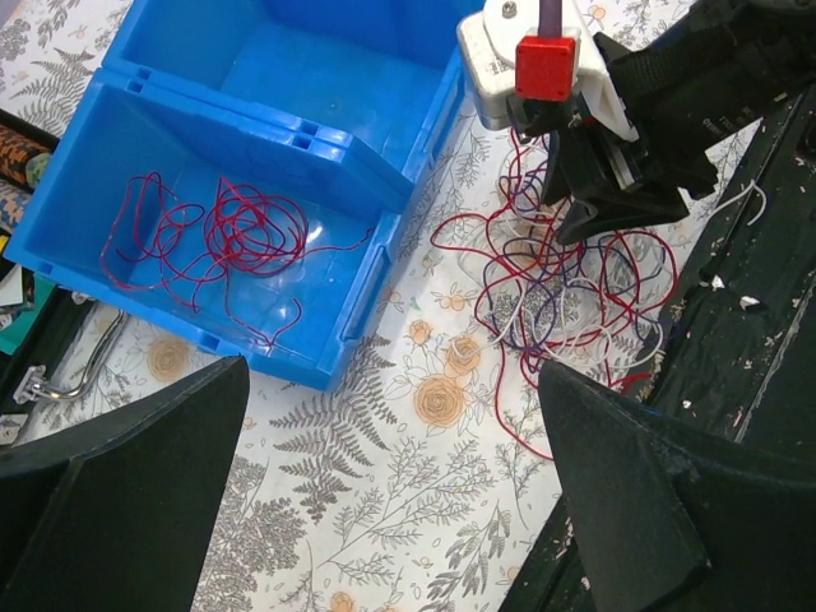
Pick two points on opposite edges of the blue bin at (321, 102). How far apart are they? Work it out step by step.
Physical size ≈ 24.6 cm
Opposite edges: (97, 74), (414, 206)
Size in pixels = √((414 − 97)² + (206 − 74)²) = 343 px
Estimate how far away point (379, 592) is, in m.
0.380
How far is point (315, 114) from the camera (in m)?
0.450
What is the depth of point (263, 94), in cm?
46.0
